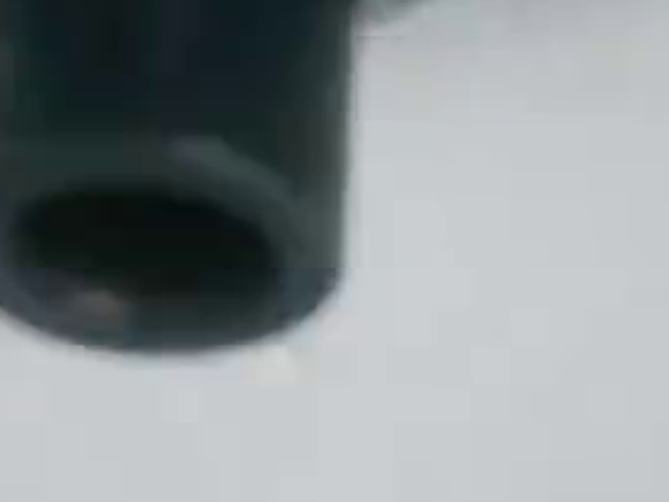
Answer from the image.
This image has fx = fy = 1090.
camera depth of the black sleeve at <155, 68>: 9.8 centimetres
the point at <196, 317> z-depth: 11.8 centimetres
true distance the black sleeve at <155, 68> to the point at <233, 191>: 1.3 centimetres
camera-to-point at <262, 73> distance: 10.1 centimetres
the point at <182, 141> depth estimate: 9.7 centimetres
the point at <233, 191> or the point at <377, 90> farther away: the point at <377, 90>
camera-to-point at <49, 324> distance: 11.8 centimetres
